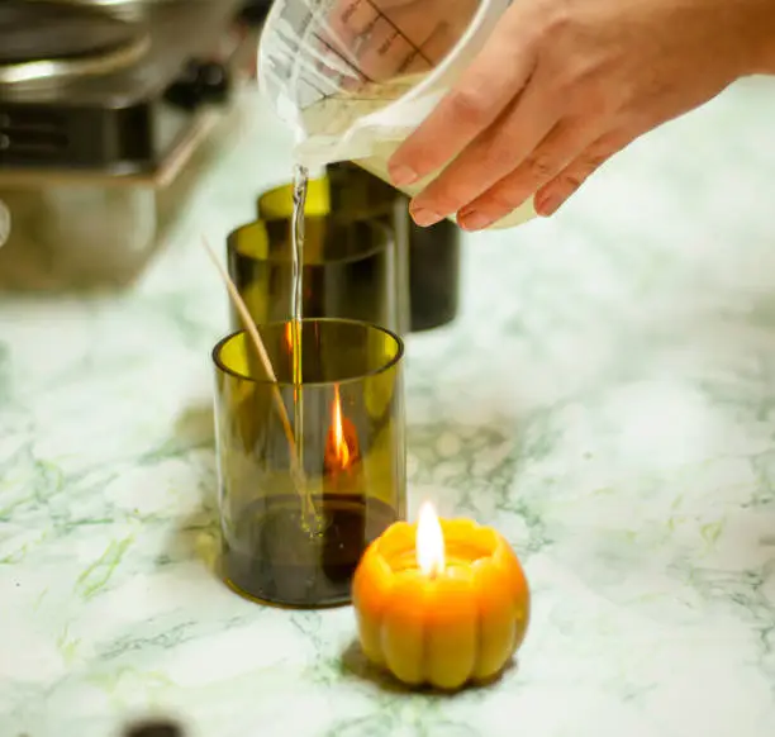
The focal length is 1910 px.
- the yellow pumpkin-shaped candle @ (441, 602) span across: 6.5 cm
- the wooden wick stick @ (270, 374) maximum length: 11.9 cm
